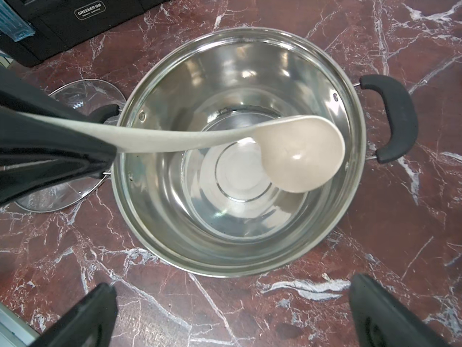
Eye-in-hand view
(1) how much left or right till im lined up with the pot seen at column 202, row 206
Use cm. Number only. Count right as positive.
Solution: -4.3
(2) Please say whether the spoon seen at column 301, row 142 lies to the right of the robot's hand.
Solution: yes
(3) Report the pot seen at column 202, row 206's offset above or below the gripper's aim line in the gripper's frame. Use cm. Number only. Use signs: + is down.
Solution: 13.6
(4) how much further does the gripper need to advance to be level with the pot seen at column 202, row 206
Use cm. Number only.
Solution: 21.2
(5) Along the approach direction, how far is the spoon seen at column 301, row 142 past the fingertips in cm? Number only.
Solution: 16.4
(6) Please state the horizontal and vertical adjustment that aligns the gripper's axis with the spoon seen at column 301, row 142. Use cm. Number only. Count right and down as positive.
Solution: [7.0, 2.0]
